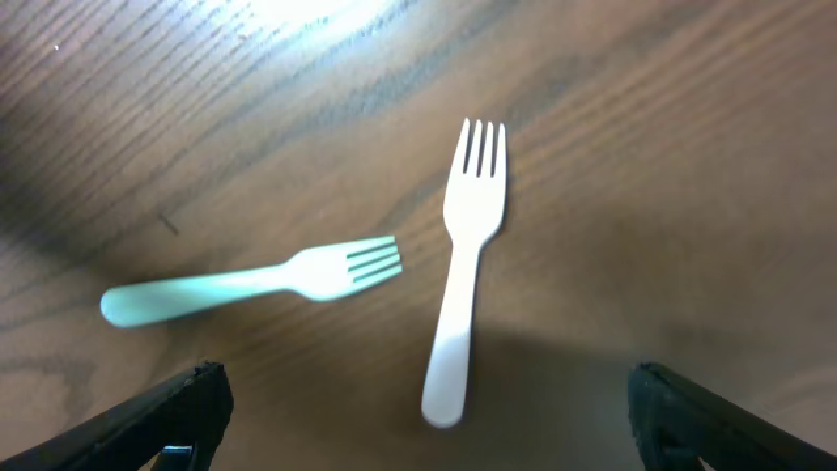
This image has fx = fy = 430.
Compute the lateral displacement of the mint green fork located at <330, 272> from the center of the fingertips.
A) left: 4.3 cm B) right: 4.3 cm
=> A)
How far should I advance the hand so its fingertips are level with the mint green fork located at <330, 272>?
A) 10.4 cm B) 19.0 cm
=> A)
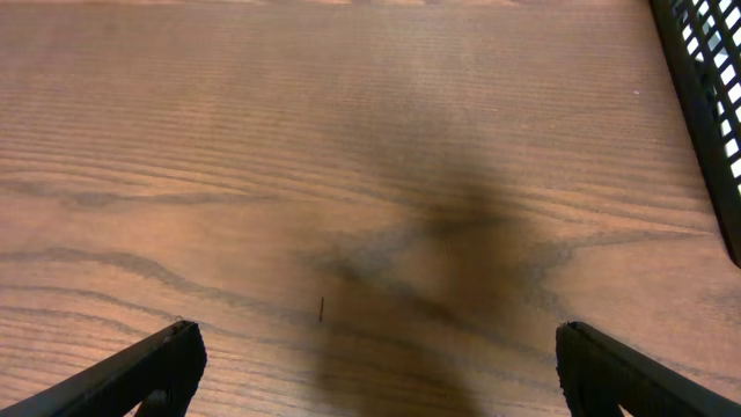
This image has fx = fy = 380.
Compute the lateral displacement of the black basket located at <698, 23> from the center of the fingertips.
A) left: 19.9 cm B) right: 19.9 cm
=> B)
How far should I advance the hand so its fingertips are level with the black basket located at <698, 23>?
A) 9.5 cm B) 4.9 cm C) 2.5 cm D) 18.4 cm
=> D)
